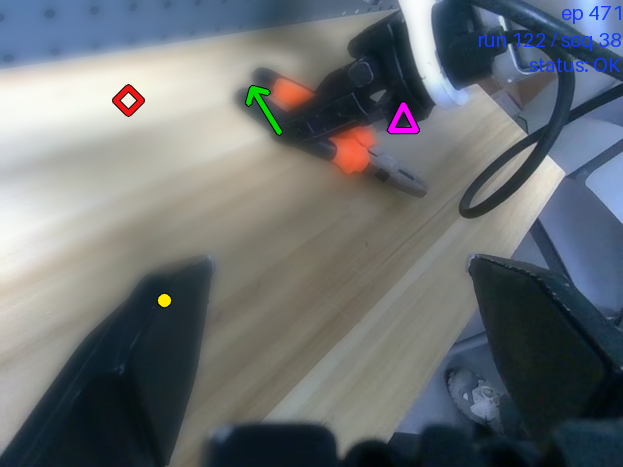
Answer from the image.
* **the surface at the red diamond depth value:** 24.0 cm
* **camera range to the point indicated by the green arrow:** 29.6 cm
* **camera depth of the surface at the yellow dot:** 7.3 cm
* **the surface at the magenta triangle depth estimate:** 23.9 cm
